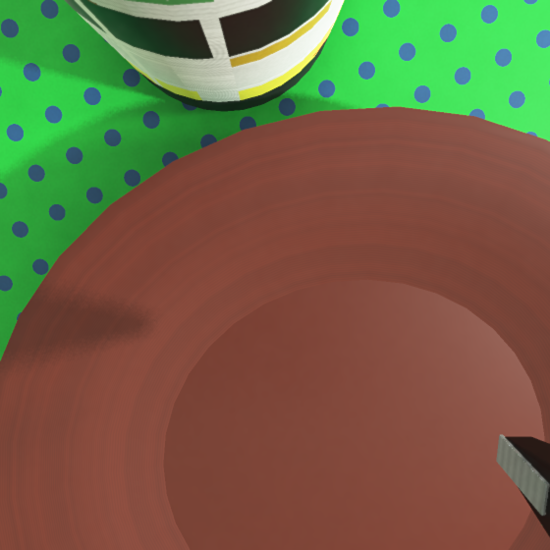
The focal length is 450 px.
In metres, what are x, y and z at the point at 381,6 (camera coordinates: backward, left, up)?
(-0.133, -0.031, 0.079)

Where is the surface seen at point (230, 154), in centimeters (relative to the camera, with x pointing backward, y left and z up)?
(-11.6, 1.2, 3.1)

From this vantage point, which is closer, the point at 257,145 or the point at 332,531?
the point at 257,145

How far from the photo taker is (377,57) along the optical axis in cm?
13.5

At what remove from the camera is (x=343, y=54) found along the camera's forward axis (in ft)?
0.44

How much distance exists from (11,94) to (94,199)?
3.8cm

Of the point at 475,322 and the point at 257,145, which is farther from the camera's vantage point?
the point at 475,322

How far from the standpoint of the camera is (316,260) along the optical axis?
139mm

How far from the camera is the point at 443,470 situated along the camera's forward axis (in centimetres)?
15.6

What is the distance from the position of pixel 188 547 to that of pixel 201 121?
144mm

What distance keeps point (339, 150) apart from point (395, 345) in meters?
0.07

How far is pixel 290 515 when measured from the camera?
0.517 feet

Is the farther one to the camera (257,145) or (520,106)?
(520,106)

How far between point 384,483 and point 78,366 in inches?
4.27

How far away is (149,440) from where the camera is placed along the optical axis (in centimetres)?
14.9

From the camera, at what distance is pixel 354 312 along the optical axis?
0.14 meters

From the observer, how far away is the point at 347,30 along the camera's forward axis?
0.13 m

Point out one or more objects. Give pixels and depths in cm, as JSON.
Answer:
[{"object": "plate", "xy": [292, 347], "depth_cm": 14.7}]
